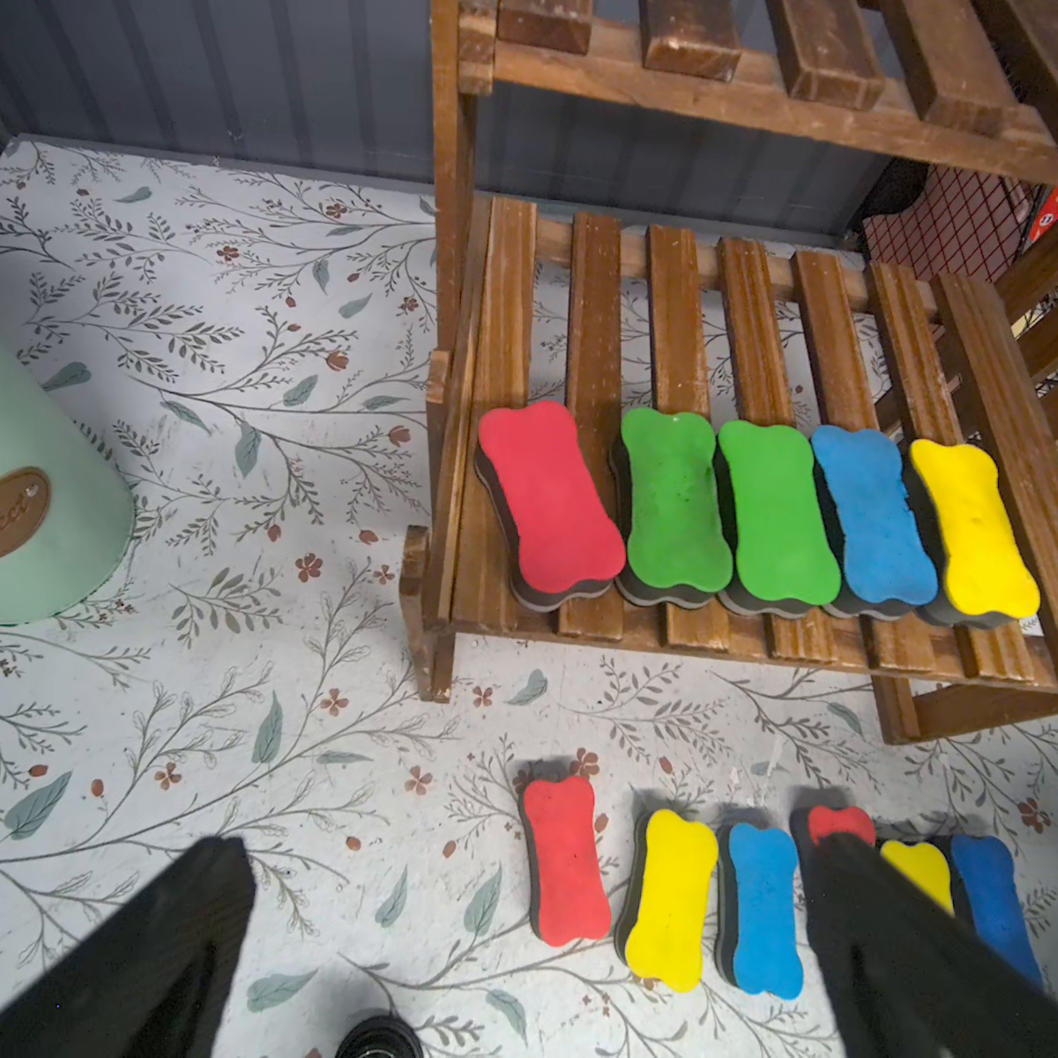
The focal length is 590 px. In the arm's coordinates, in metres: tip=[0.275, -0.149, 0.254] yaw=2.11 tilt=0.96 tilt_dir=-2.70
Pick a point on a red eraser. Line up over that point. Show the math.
Red eraser: at (569, 901)
Going straight down, the gripper lands at: (457, 864)
Gap right in the picture ≈ 0.054 m
Gap up in the picture ≈ -0.015 m
Picture right, in the arm's axes = (cos(yaw), sin(yaw)) = (cos(2.11), sin(2.11)) = (-0.513, 0.858)
Picture up, in the arm's axes = (-sin(yaw), cos(yaw)) = (-0.858, -0.513)
Move = gap right · picture right + gap up · picture up = 0.054 · (-0.513, 0.858) + (-0.015) · (-0.858, -0.513) = (-0.015, 0.054) m
Goal = tip + move = (0.275, -0.149) + (-0.015, 0.054) = (0.260, -0.095) m
Distance to move = √((-0.015)² + 0.054²) = 0.056 m
Lined up before moving (within 0.02 m)? 0.056 ≥ 0.02, so no
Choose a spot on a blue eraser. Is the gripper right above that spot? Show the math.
Blue eraser: at (763, 850)
Going straight down, the gripper lands at: (457, 864)
Gap right in the picture ≈ 0.159 m
Gap up in the picture ≈ 0.005 m
Picture right, in the arm's axes = (cos(yaw), sin(yaw)) = (cos(2.11), sin(2.11)) = (-0.513, 0.858)
Picture up, in the arm's axes = (-sin(yaw), cos(yaw)) = (-0.858, -0.513)
Move = gap right · picture right + gap up · picture up = 0.159 · (-0.513, 0.858) + 0.005 · (-0.858, -0.513) = (-0.086, 0.134) m
Goal = tip + move = (0.275, -0.149) + (-0.086, 0.134) = (0.189, -0.015) m
Distance to move = √((-0.086)² + 0.134²) = 0.159 m
Lined up (within 0.02 m)? 0.159 ≥ 0.02, so no
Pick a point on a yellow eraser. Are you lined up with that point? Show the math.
Yellow eraser: at (681, 850)
Going straight down, the gripper lands at: (457, 864)
Gap right in the picture ≈ 0.114 m
Gap up in the picture ≈ 0.005 m
Picture right, in the arm's axes = (cos(yaw), sin(yaw)) = (cos(2.11), sin(2.11)) = (-0.513, 0.858)
Picture up, in the arm's axes = (-sin(yaw), cos(yaw)) = (-0.858, -0.513)
Move = gap right · picture right + gap up · picture up = 0.114 · (-0.513, 0.858) + 0.005 · (-0.858, -0.513) = (-0.063, 0.095) m
Goal = tip + move = (0.275, -0.149) + (-0.063, 0.095) = (0.212, -0.054) m
Distance to move = √((-0.063)² + 0.095²) = 0.114 m
Lined up (within 0.02 m)? 0.114 ≥ 0.02, so no
